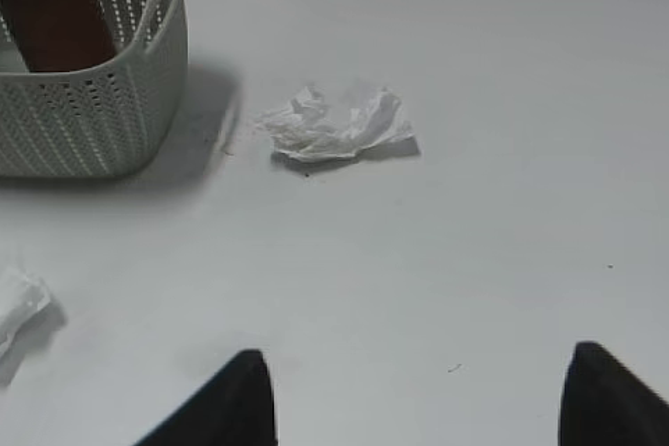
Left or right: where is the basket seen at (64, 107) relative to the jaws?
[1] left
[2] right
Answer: [1] left
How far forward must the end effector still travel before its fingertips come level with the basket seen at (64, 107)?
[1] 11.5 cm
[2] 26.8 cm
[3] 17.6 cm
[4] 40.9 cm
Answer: [2] 26.8 cm
